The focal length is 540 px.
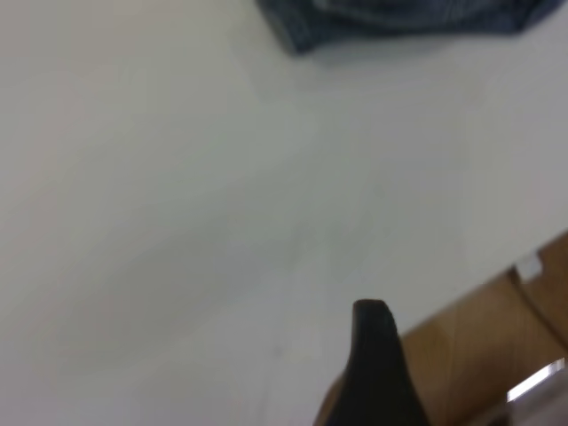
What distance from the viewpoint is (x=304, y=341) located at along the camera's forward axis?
39.7 cm

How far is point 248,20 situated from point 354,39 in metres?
0.099

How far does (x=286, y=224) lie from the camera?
43.1cm

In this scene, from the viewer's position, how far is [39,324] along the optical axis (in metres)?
0.384

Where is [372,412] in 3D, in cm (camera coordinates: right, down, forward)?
(1.2, 2.9, 8.2)

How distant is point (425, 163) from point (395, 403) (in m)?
0.401

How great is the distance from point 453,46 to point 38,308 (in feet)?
1.380

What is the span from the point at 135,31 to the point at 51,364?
11.52 inches

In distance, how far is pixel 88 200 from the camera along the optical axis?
1.393 feet

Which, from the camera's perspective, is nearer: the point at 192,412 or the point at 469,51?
the point at 192,412

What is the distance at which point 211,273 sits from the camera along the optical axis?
0.410 metres

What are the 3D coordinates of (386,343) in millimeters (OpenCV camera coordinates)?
(19, 23, 104)

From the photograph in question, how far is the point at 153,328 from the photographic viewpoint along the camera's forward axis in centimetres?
38.9

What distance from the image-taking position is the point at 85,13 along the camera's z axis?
496 millimetres

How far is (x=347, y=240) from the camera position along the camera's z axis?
0.431 metres

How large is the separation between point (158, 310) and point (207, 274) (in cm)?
4.3

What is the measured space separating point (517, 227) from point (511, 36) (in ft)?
0.648

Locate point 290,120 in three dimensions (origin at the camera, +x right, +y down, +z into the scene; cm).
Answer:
(0.1, -8.6, 46.9)

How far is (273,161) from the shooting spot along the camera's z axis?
0.452 m
